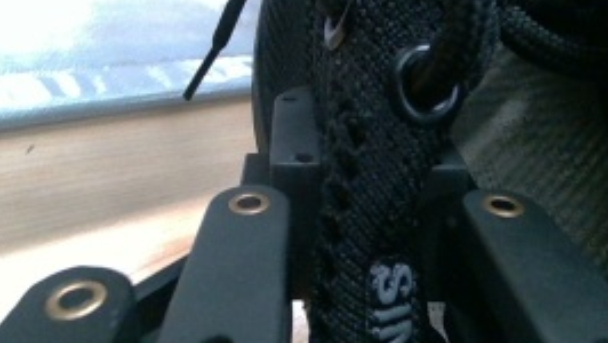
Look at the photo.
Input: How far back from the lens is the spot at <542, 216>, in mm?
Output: 75
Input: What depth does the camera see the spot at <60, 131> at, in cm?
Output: 20.9
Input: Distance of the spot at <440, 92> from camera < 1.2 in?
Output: No
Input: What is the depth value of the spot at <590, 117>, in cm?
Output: 11.5
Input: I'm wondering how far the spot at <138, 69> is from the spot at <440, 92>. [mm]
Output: 204
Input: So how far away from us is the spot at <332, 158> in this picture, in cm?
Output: 8.1
